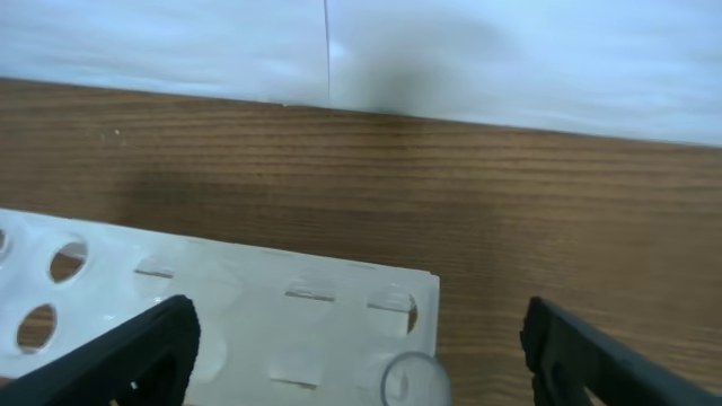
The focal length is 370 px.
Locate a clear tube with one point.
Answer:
(412, 378)

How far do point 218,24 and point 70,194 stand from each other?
0.492 feet

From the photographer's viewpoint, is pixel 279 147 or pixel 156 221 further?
pixel 279 147

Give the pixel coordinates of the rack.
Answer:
[203, 316]

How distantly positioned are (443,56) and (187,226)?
193 millimetres

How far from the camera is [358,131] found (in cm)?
27.1

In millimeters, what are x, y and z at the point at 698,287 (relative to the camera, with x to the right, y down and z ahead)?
(215, 51, 233)

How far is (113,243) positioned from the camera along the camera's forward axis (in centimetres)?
13.9

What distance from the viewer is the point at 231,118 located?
27.1 cm

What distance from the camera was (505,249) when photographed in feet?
0.782

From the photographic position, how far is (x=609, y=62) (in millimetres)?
216

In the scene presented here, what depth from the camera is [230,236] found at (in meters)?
0.235

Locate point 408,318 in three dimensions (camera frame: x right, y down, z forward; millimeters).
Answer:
(18, 42, 138)

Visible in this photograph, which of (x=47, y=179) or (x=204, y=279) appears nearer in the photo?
(x=204, y=279)

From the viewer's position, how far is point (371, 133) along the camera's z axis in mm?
271

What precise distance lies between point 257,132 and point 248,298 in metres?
0.162

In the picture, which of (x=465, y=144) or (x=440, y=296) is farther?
(x=465, y=144)

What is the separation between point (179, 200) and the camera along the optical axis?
0.799ft

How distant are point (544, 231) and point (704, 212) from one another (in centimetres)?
11.8
